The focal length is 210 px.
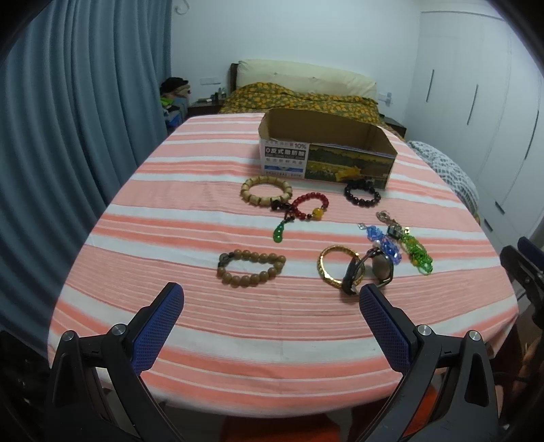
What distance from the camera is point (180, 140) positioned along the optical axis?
1.805 feet

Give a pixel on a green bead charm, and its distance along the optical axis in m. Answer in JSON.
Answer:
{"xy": [416, 253], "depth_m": 0.276}

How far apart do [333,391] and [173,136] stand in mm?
726

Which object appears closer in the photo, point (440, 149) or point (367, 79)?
point (440, 149)

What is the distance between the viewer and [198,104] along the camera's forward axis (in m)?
2.122

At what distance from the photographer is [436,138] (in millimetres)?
1735

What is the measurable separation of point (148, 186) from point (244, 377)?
392 mm

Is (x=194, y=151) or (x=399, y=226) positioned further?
(x=194, y=151)

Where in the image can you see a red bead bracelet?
(311, 205)

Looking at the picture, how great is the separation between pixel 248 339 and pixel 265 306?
44 millimetres

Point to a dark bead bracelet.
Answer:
[362,193]

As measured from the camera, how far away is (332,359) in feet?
0.591

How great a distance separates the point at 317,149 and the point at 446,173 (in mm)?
822

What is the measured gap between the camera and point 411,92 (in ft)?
6.493

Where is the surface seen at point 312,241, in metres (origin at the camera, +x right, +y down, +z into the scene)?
(0.061, 0.023, 0.300)

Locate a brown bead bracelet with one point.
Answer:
[251, 269]

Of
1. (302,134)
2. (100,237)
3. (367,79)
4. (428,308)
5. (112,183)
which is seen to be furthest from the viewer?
(367,79)

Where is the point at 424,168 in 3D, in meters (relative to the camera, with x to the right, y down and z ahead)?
(0.506, -0.187, 0.534)

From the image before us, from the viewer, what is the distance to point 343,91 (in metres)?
1.990

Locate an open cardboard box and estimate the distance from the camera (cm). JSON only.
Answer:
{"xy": [326, 149], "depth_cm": 36.3}

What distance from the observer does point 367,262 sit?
27.4 cm

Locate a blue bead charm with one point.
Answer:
[382, 243]

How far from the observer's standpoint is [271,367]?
175mm
